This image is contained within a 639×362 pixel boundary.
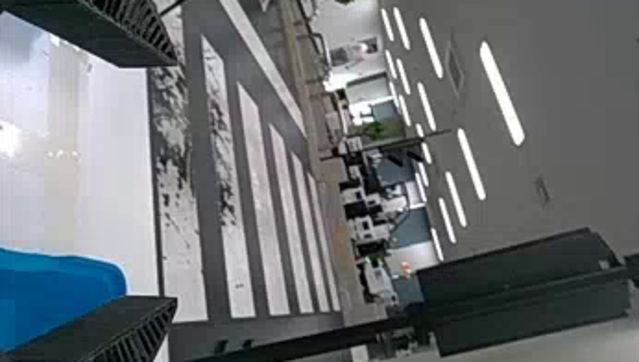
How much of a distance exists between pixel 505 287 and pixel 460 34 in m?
4.81

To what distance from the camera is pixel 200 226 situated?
95.91 inches

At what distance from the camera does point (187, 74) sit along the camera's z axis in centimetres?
281.5

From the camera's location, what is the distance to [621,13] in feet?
7.46

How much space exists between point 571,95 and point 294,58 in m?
5.36

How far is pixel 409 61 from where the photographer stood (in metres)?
8.08

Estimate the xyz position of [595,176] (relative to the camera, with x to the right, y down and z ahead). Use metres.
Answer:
(2.103, -0.035, 3.012)

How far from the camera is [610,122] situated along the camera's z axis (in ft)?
8.73

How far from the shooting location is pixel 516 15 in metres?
3.66

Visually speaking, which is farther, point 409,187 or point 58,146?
point 409,187

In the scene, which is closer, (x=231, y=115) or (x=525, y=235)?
(x=231, y=115)

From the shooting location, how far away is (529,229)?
4.76m

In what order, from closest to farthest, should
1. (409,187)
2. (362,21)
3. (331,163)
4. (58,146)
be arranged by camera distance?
1. (58,146)
2. (331,163)
3. (362,21)
4. (409,187)

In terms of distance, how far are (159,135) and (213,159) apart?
2.200 feet

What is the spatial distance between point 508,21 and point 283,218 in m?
3.00

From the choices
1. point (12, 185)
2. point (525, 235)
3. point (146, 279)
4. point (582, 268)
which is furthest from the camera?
point (525, 235)

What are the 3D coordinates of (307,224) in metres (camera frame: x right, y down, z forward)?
(-0.163, 0.590, 5.472)

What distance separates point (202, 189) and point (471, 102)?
4.61 m

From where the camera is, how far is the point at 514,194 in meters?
5.04

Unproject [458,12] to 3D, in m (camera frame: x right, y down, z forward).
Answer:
(1.842, -2.238, 5.251)

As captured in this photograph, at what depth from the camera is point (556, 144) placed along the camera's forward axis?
3.52 meters

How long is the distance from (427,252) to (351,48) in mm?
5642
